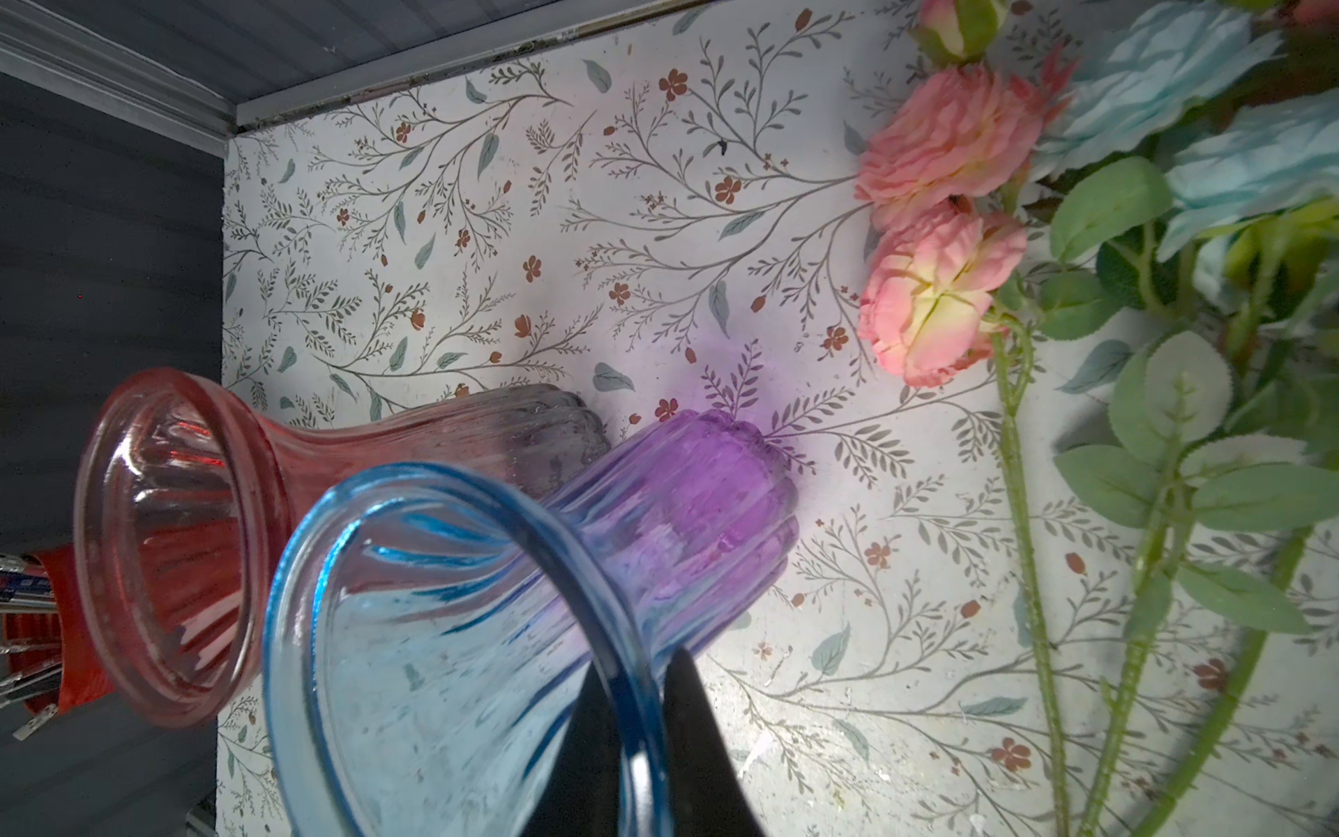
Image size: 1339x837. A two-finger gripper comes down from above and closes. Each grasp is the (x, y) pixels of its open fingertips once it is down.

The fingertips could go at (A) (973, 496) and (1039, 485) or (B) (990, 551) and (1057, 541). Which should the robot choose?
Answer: B

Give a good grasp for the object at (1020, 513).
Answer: [[987, 525], [1051, 525]]

